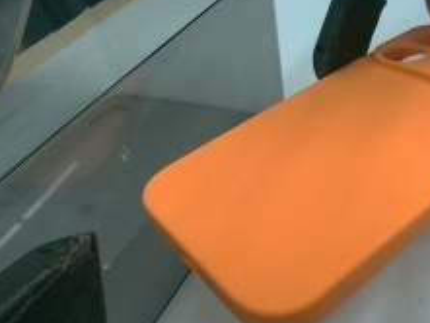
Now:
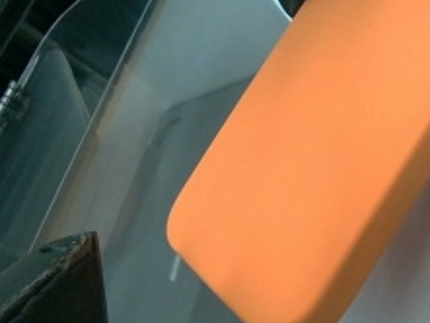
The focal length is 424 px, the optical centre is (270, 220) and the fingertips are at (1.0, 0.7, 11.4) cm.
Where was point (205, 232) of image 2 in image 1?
[191, 211]
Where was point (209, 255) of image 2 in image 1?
[195, 232]
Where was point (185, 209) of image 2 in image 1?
[167, 184]
